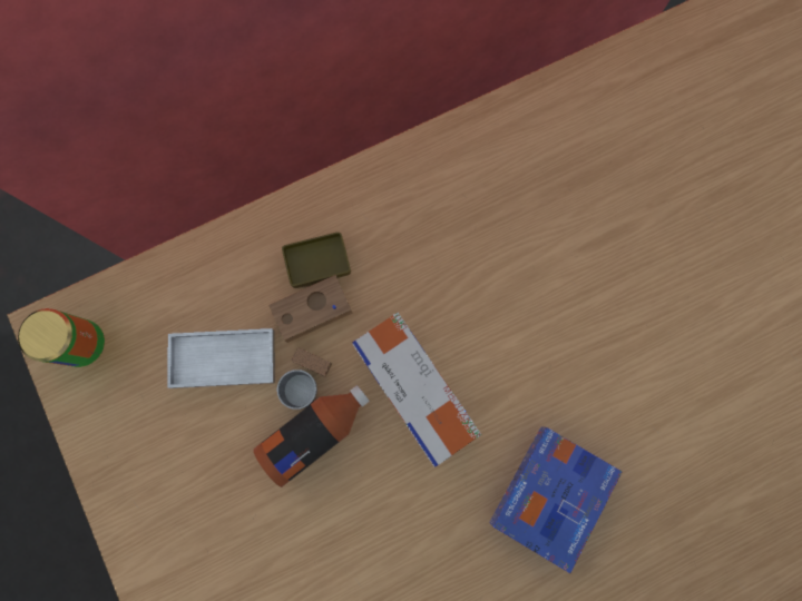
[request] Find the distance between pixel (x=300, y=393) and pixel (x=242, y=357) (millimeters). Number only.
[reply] 105
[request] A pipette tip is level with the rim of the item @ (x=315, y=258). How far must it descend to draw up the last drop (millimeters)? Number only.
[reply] 18
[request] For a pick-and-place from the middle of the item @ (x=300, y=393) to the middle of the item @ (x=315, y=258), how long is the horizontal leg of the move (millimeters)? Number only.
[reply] 203
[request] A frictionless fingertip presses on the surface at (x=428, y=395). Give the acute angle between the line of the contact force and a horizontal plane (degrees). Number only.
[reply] 90
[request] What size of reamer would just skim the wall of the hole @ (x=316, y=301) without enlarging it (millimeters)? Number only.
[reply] 30
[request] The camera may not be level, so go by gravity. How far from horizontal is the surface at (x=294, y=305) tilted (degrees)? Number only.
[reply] 0
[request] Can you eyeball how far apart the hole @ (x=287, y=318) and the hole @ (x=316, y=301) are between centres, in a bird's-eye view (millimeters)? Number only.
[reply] 52
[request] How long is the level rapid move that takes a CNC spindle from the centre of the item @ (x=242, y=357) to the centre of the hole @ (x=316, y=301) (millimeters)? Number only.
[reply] 168
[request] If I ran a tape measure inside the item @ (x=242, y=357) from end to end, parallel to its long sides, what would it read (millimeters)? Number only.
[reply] 149
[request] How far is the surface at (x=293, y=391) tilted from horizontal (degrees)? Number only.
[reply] 0
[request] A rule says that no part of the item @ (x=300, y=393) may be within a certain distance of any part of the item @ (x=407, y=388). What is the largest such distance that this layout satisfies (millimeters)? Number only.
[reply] 75
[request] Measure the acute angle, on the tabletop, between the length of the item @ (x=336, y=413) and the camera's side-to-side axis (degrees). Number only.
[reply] 38
